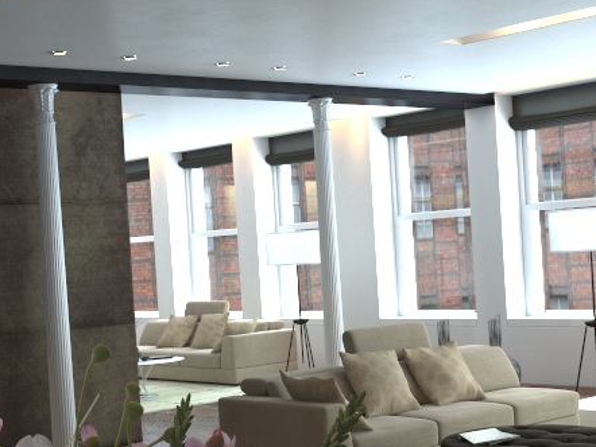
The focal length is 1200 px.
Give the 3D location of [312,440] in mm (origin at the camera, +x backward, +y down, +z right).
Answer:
(-7081, 1295, 83)

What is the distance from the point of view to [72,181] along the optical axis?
31.1ft

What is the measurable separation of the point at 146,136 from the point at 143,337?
9.33ft

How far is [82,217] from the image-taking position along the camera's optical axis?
31.3 feet

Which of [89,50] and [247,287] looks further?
[247,287]

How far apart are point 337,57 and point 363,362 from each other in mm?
2617

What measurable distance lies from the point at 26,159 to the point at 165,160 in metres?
7.51

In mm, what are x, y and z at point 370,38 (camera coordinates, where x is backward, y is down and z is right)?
(-8643, -1320, 509)

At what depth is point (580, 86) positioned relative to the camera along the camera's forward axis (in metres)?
12.1

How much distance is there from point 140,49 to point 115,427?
10.4 ft

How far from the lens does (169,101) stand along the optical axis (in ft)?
37.1

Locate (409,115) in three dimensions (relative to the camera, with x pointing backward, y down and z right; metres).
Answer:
(-13.78, -1.23, 1.26)

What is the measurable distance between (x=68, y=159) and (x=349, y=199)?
17.2 ft

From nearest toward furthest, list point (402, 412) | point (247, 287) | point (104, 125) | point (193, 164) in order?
point (402, 412) → point (104, 125) → point (247, 287) → point (193, 164)

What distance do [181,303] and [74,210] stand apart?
7.35 metres

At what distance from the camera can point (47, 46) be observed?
8.05 m

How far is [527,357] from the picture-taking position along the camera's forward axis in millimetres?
12322

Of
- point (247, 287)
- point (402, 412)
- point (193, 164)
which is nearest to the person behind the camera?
point (402, 412)

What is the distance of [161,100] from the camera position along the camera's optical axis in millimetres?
11180

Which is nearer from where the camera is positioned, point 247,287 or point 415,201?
point 415,201

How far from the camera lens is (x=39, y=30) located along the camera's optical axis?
7.48 metres

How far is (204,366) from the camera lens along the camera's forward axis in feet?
45.4

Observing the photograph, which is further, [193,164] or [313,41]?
[193,164]
